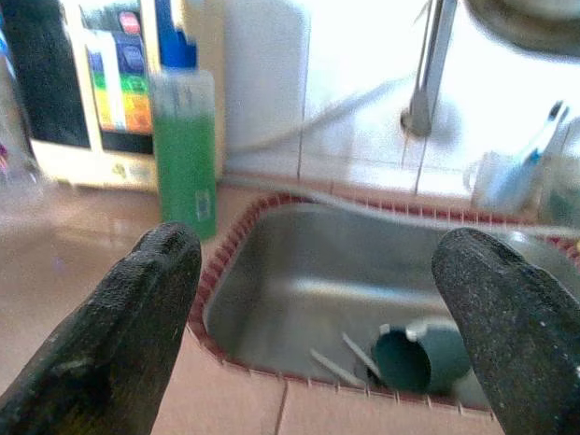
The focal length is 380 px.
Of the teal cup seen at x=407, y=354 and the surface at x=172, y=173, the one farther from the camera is the teal cup seen at x=407, y=354.
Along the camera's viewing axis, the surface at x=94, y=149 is 439 mm out.
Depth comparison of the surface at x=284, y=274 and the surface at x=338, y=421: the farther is the surface at x=284, y=274.
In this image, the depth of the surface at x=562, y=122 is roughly 444 mm.
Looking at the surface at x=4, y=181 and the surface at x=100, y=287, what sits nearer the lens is the surface at x=100, y=287.
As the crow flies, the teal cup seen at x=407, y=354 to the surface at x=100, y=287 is 399 mm.
